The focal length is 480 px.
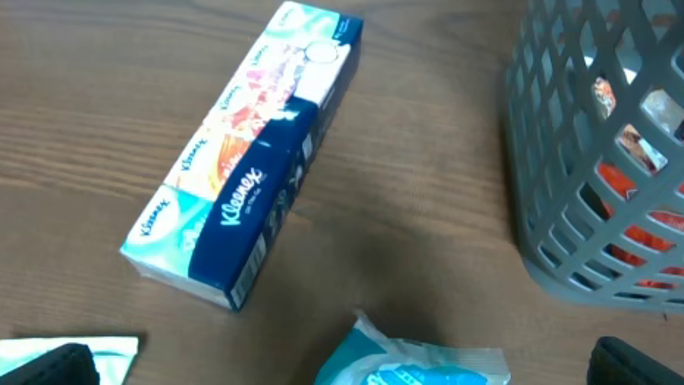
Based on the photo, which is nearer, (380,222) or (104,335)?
(104,335)

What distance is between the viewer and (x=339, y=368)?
26.6 cm

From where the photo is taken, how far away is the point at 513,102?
38.1cm

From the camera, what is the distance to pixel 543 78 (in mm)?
302

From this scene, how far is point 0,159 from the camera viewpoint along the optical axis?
14.80 inches

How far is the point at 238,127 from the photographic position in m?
0.34

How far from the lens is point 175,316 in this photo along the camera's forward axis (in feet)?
1.04

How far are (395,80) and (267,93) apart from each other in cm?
14.5

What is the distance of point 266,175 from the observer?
1.043 feet

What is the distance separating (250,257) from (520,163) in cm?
20.2

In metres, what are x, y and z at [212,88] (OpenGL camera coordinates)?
(-0.119, 0.094, -0.432)

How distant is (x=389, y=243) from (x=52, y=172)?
0.27 meters

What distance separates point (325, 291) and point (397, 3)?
1.092 ft

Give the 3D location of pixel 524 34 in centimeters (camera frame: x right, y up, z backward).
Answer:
(13.5, 11.6, -36.0)

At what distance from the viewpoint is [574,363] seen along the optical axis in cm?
31.8

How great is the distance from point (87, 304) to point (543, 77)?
1.099 feet

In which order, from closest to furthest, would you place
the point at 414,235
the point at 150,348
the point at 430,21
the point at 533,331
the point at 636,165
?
the point at 636,165 → the point at 150,348 → the point at 533,331 → the point at 414,235 → the point at 430,21

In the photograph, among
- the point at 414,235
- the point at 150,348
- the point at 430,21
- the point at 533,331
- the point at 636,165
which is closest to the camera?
the point at 636,165

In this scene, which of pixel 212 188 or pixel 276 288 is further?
pixel 276 288

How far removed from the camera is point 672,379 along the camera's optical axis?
3.00 inches

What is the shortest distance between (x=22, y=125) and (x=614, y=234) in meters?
0.45

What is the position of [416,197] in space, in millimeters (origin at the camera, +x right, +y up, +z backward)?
(58, -4, -382)
